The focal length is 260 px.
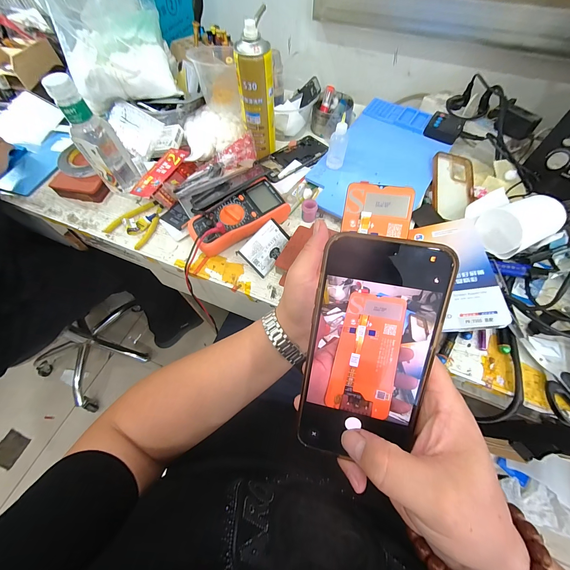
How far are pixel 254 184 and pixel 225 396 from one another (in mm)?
384

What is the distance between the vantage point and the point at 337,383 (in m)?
0.186

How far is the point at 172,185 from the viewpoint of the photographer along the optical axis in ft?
1.720

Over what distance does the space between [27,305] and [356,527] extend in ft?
2.527

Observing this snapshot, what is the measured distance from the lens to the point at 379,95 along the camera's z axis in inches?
30.20

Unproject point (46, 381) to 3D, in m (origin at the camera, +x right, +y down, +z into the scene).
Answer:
(-1.035, 0.417, 1.144)

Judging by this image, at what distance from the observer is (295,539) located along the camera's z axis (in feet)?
0.747

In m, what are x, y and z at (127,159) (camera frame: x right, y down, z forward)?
(-0.332, -0.265, 0.557)

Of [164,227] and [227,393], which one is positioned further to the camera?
[164,227]

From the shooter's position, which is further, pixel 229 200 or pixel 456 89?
pixel 456 89

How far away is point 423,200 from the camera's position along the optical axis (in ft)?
1.716

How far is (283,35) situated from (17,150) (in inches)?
29.48

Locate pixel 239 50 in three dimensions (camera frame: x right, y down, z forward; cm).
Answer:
(-7.6, -39.2, 44.0)

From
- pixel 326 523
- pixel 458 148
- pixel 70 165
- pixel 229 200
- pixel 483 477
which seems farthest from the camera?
pixel 458 148

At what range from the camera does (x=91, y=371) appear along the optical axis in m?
1.139

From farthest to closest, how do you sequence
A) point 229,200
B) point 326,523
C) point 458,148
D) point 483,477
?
1. point 458,148
2. point 229,200
3. point 326,523
4. point 483,477

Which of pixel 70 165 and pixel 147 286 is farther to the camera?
pixel 147 286

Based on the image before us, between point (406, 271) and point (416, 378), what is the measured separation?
7.2 cm

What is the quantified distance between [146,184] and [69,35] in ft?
1.164

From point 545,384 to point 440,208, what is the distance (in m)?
0.325

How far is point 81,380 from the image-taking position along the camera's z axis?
3.639ft

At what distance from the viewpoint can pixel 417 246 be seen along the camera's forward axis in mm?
160

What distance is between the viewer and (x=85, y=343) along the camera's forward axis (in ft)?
3.506
